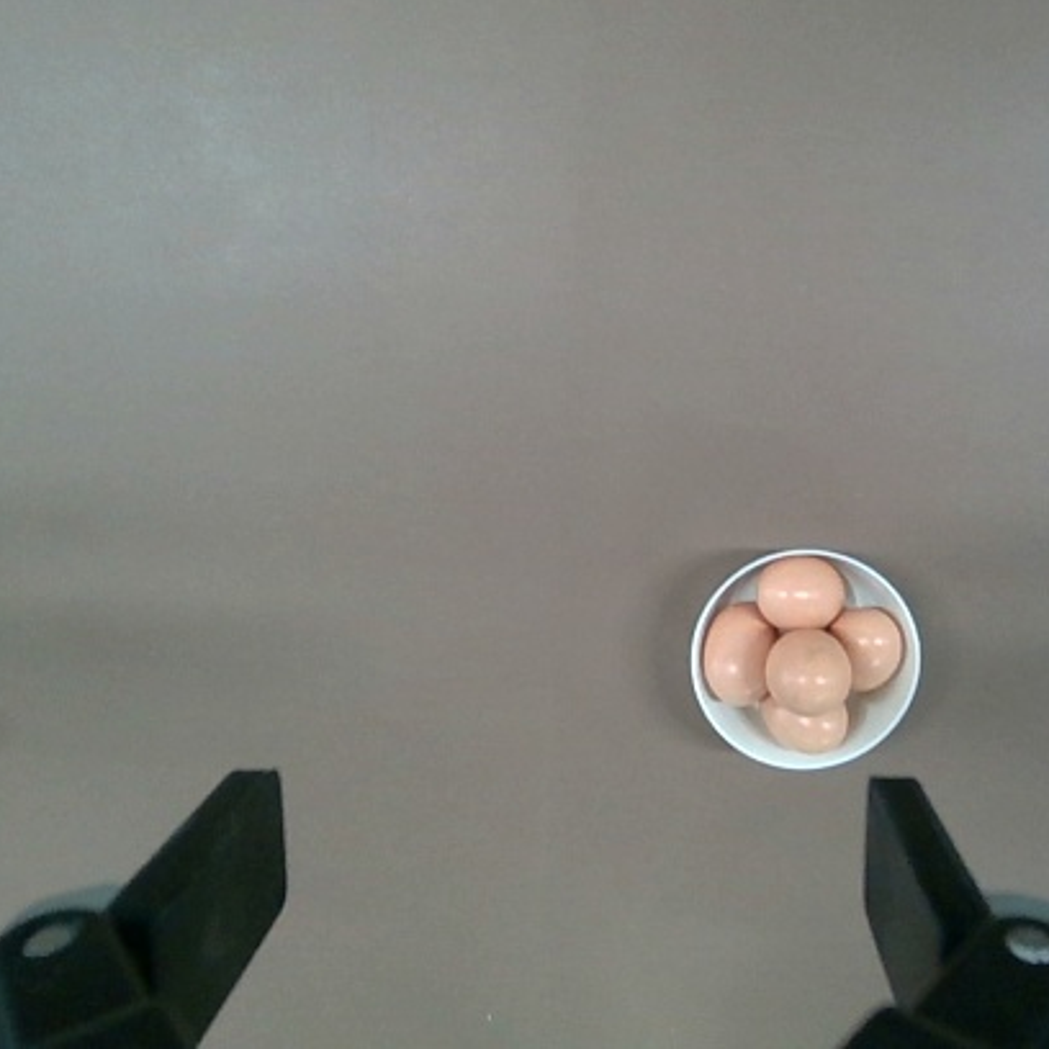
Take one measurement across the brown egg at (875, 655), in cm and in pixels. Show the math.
Physical span ≈ 3.9 cm
Edges: (858, 611), (886, 683)
Span in pixels = sqrt((886 - 858)^2 + (683 - 611)^2) = 77 px
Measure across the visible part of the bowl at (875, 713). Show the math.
Physical span ≈ 11.9 cm
Edges: (690, 660), (919, 660)
Span in pixels = 919 - 690 = 229 px
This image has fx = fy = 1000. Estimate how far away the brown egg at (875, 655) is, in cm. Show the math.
Depth = focal length * physical span / span in pixels = 1000 * 3.9 / 77 = 50.6 cm
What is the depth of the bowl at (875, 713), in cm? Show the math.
Depth = focal length * physical span / span in pixels = 1000 * 11.9 / 229 = 52.0 cm
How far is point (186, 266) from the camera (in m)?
0.540
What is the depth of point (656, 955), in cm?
58.5
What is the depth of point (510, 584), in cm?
55.9
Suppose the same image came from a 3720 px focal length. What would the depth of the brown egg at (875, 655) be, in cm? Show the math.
Depth = focal length * physical span / span in pixels = 3720 * 3.9 / 77 = 188.4 cm
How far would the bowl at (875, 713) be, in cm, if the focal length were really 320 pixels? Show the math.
Depth = focal length * physical span / span in pixels = 320 * 11.9 / 229 = 16.6 cm
